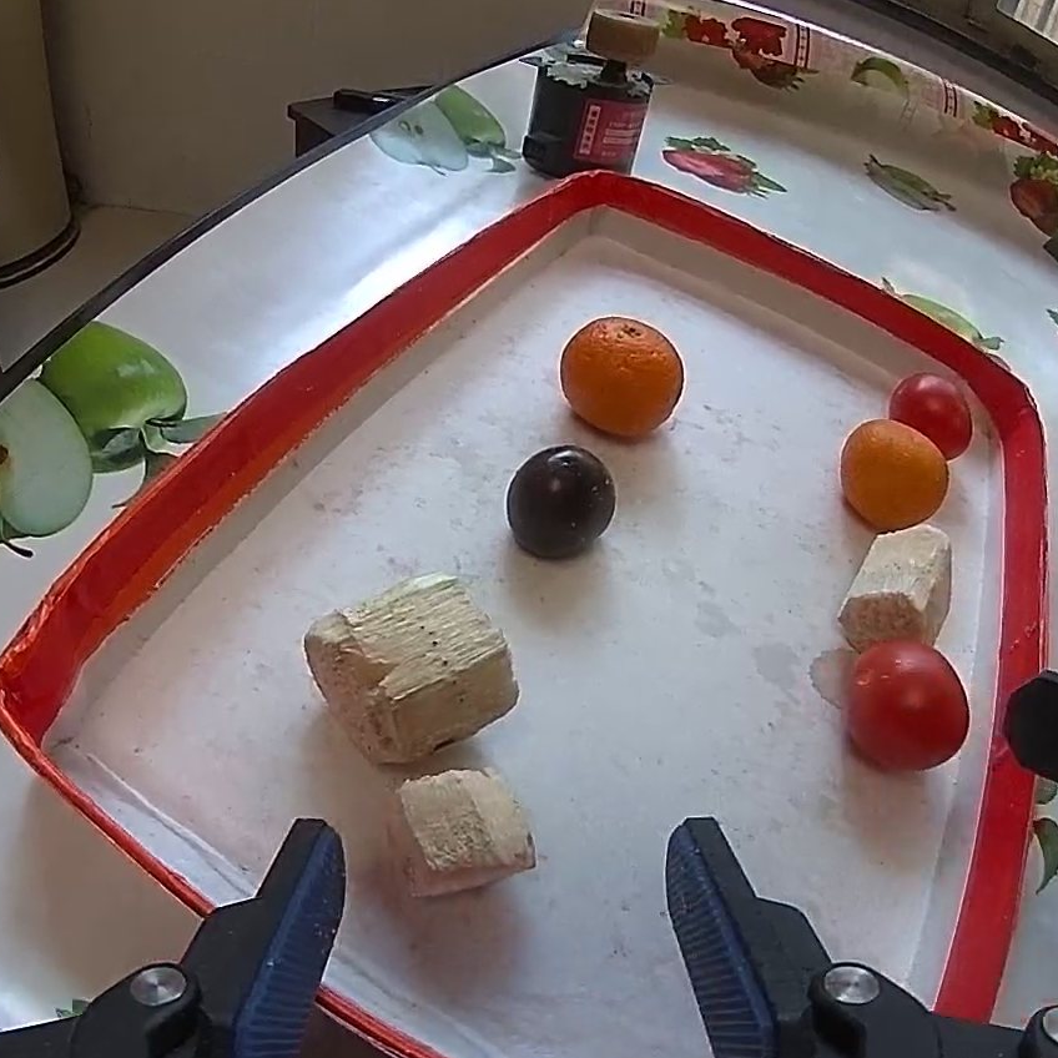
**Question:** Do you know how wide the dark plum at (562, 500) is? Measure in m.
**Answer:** 0.027 m.

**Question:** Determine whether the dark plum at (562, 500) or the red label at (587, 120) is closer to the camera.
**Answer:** The dark plum.

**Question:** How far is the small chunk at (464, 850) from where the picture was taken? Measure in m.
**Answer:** 0.130 m.

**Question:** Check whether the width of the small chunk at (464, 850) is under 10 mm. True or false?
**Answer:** False.

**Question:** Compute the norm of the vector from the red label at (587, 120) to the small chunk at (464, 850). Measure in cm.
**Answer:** 33.9 cm.

